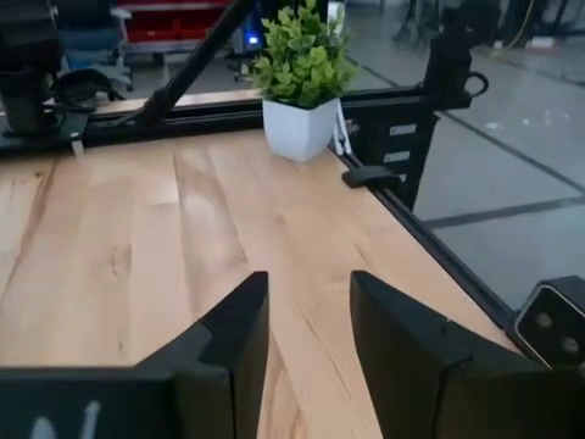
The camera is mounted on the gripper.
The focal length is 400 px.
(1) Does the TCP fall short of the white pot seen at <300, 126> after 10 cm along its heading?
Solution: Yep.
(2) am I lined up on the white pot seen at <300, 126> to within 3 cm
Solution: Yep.
